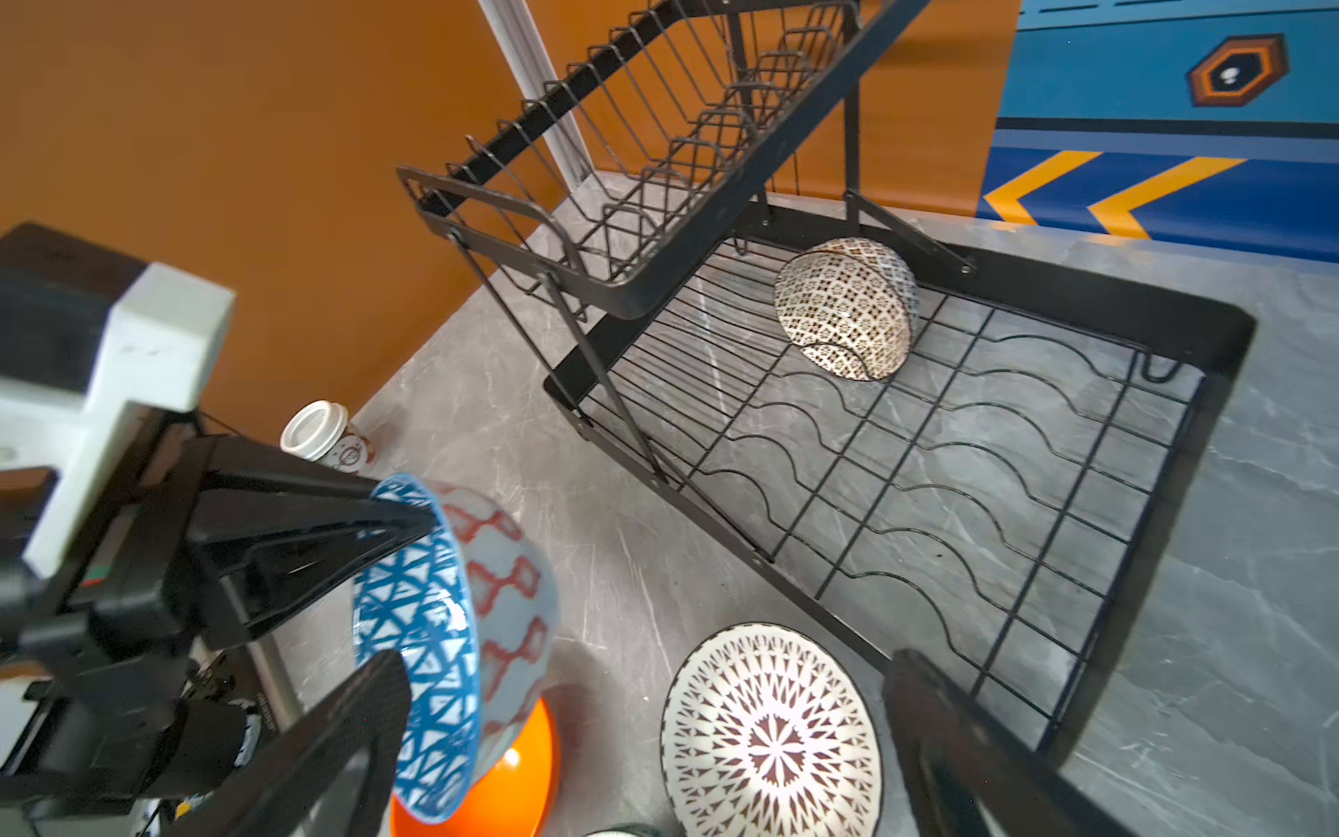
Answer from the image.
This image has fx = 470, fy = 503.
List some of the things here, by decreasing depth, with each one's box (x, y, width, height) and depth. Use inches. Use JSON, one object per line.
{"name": "white patterned plate", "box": [774, 250, 140, 130], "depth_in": 14.3}
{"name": "white patterned plate", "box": [808, 237, 111, 94], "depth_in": 12.8}
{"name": "black metal dish rack", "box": [399, 0, 855, 764], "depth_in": 12.5}
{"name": "orange bowl", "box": [391, 698, 169, 139], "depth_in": 12.3}
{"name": "white patterned plate", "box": [661, 623, 222, 214], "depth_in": 11.3}

